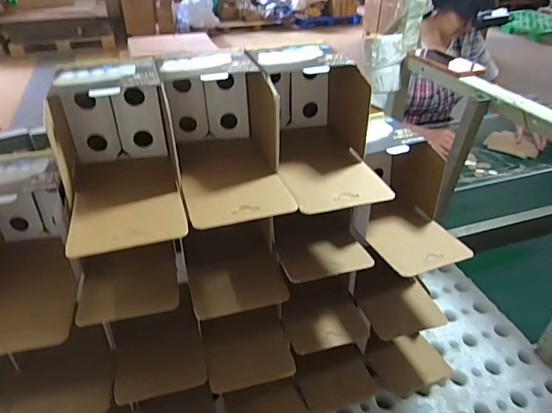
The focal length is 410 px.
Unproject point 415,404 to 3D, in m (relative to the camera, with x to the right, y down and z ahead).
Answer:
(0.226, 0.322, 0.671)

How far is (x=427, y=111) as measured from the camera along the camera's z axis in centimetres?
146.5

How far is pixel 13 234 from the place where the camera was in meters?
0.619

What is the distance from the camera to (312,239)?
60.8cm

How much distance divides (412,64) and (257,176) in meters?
0.554

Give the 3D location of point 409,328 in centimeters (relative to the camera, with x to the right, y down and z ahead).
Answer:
(21.3, 19.4, 65.8)

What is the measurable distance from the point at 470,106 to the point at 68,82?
64.1 cm

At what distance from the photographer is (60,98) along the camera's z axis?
51.7cm

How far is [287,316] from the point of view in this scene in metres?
0.658

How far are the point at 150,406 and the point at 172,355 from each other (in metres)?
0.130

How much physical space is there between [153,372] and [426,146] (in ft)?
1.684

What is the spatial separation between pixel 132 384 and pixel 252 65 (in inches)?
17.98

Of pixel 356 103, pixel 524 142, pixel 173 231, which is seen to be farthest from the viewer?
pixel 524 142

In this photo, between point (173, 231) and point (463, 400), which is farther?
point (463, 400)

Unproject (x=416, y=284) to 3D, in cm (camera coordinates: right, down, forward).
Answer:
(24.2, 13.4, 71.2)

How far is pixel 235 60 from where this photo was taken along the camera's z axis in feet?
1.795

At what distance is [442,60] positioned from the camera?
4.679 feet

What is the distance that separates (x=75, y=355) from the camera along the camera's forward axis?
0.596 metres

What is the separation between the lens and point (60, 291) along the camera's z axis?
0.543 meters

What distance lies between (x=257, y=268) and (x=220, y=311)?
9.1 centimetres

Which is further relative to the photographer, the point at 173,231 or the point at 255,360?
the point at 255,360

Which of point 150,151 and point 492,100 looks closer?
point 150,151

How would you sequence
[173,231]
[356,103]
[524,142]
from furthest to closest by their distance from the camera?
[524,142] > [356,103] > [173,231]
